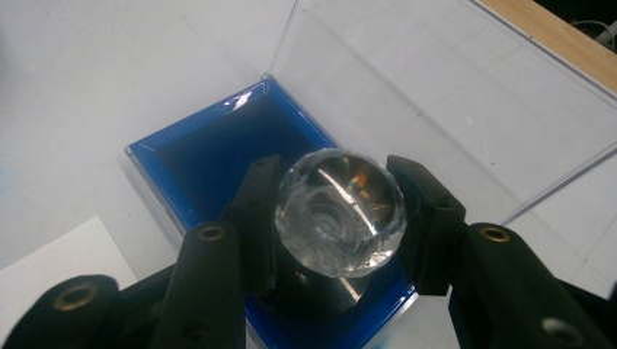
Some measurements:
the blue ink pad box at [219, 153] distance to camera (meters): 0.15
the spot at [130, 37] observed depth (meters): 0.20
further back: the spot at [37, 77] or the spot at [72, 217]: spot at [37, 77]
